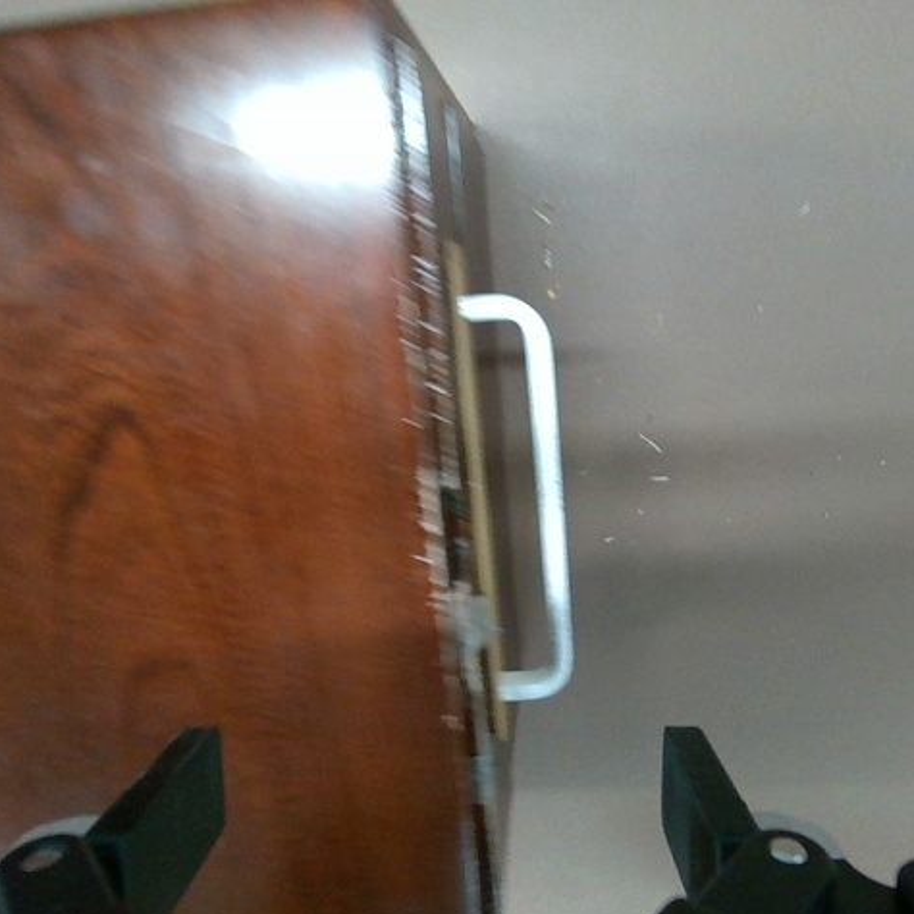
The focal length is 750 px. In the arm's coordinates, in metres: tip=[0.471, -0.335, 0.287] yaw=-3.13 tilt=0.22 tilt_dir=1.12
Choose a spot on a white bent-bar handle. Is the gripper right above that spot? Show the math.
White bent-bar handle: at (531, 683)
Going straight down, the gripper lands at: (523, 436)
Error right in the image ≈ 0.011 m
Error up in the image ≈ -0.085 m
Image right, in the arm's axes = (cos(yaw), sin(yaw)) = (cos(-3.13), sin(-3.13)) = (-1.000, -0.012)
Image up, in the arm's axes = (-sin(yaw), cos(yaw)) = (0.012, -1.000)
Move = error right × image right + error up × image up = 0.011 × (-1.000, -0.012) + (-0.085) × (0.012, -1.000) = (-0.012, 0.085) m
New position = tip + move = (0.471, -0.335) + (-0.012, 0.085) = (0.459, -0.250) m
Length of the move = √((-0.012)² + 0.085²) = 0.086 m
Lined up (within 0.02 m)? 0.086 ≥ 0.02, so no
